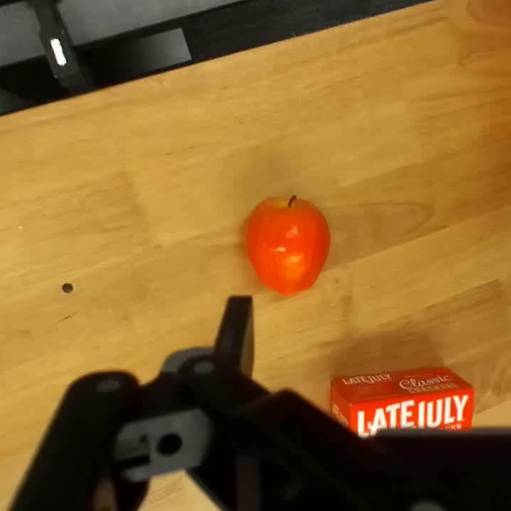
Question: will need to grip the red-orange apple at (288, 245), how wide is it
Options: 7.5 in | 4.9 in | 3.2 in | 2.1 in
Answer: 3.2 in

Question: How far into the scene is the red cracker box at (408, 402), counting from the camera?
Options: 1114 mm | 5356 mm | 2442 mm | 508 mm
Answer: 508 mm

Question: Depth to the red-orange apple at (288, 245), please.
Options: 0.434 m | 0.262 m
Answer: 0.434 m

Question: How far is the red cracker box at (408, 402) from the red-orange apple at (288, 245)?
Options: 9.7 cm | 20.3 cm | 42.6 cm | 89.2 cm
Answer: 20.3 cm

